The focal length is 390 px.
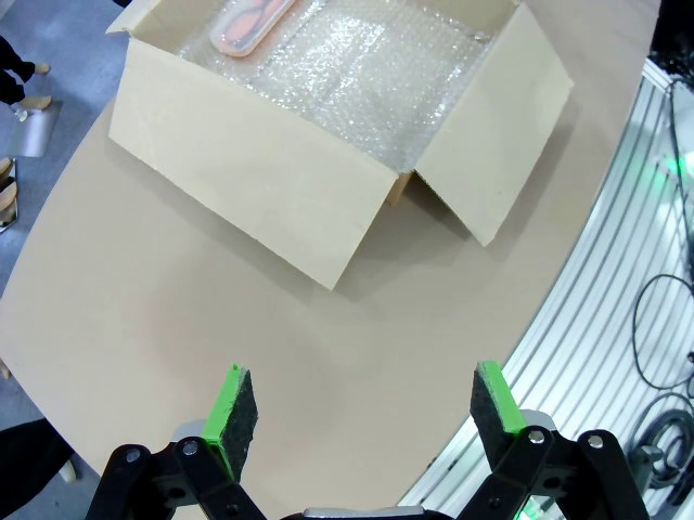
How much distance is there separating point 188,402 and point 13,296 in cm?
32.4

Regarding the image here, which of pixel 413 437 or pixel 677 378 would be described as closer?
pixel 413 437

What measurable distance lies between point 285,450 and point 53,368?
13.05 inches

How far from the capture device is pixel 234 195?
372 millimetres

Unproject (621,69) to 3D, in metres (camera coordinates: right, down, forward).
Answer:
(0.399, -0.285, 0.419)

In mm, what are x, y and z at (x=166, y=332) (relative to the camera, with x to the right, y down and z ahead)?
(-203, 74, 408)

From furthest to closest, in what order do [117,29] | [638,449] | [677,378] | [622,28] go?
[677,378], [638,449], [622,28], [117,29]

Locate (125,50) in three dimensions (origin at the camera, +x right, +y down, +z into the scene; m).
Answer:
(-1.074, -1.047, 1.491)

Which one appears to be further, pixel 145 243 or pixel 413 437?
pixel 145 243

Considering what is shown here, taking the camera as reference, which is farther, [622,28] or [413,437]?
[622,28]

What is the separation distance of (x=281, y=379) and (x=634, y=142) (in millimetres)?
700

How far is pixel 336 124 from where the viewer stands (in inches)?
16.05

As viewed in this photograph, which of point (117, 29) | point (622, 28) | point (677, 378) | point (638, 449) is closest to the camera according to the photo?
point (117, 29)

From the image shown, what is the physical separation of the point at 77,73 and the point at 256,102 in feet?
6.404

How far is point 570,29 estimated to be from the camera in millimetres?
426

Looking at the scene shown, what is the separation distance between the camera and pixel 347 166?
319mm

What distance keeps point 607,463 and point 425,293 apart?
0.326 m

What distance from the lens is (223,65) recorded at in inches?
16.58

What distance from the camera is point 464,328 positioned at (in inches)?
15.64

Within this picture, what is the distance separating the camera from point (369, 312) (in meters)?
0.402

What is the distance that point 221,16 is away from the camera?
423mm

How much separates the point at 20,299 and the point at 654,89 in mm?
1165

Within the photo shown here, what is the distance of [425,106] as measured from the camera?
1.336 ft
